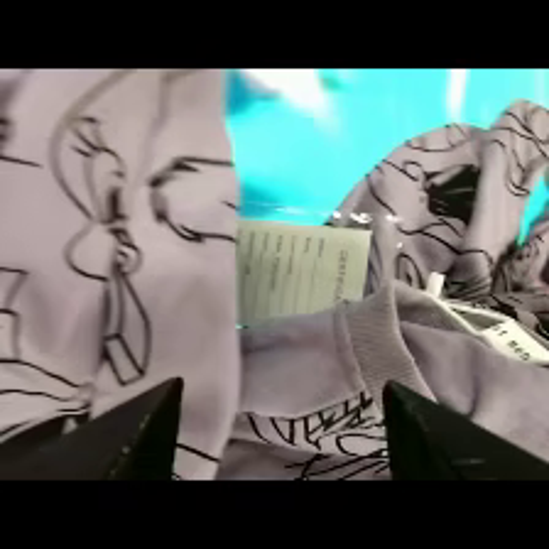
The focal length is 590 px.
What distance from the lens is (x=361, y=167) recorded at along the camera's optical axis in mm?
400

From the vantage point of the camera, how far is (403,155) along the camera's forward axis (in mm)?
403

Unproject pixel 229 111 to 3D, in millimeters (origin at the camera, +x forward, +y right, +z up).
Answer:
(346, -16, 102)

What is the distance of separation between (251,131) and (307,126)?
43 mm

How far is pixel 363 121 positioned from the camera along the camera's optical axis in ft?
1.308

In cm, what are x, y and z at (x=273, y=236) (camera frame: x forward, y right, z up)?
(35.0, 1.0, 2.9)

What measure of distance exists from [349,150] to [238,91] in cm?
8.9

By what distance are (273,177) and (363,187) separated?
2.71 inches

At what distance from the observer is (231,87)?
1.131ft

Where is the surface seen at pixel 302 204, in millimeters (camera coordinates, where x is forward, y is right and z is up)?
(378, 30, 51)

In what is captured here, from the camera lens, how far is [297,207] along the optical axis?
0.377 m

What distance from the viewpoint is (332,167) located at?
389 millimetres

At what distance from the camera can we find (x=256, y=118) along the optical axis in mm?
357

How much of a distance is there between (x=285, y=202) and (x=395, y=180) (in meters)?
0.081

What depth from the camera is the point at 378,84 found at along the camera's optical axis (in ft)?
1.319

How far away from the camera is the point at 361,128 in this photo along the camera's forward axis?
1.307 ft

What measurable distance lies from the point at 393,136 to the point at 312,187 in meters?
0.077

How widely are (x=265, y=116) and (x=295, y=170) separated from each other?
0.038m
